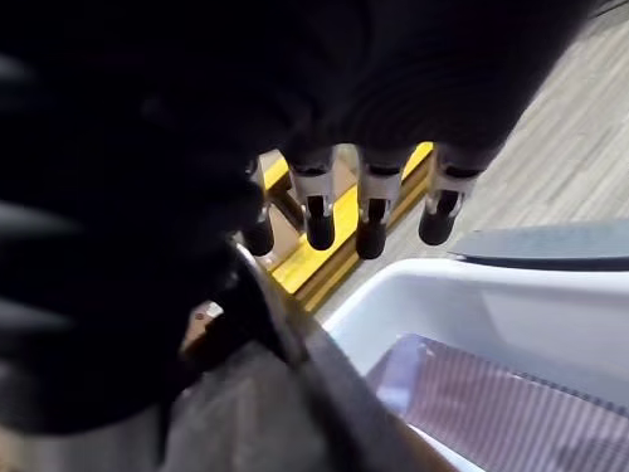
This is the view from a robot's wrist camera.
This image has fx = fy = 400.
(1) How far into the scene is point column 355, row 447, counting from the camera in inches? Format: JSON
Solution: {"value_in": 2.9}
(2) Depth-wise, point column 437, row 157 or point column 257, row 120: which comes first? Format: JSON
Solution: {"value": "point column 257, row 120"}
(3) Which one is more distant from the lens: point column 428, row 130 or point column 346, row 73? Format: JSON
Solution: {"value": "point column 428, row 130"}
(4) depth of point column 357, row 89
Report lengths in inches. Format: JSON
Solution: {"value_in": 3.9}
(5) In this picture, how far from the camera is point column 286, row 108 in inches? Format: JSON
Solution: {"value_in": 4.0}
